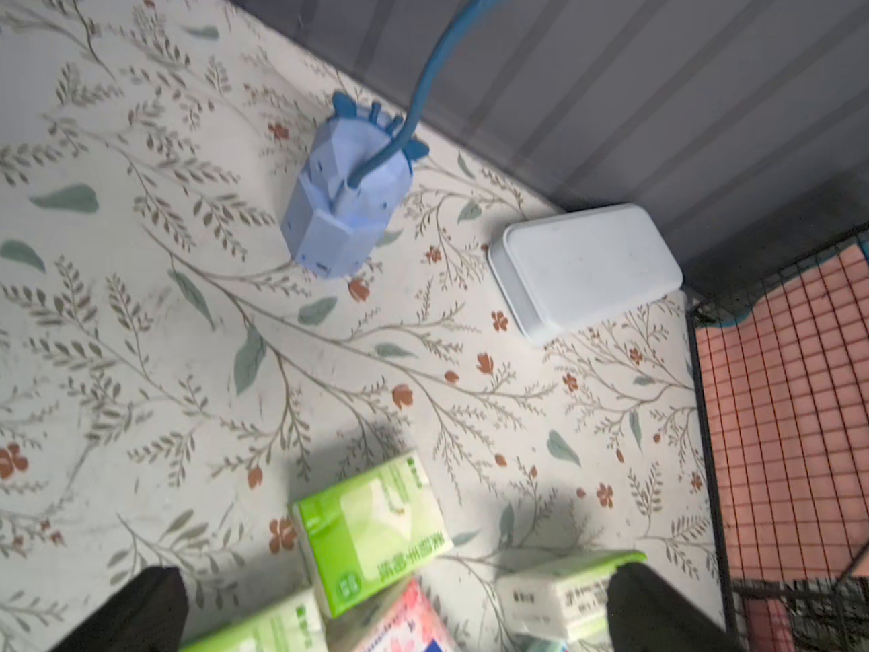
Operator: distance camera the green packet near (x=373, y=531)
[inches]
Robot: 8.9 inches
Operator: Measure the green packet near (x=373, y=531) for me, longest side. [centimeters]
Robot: 7.3 centimeters
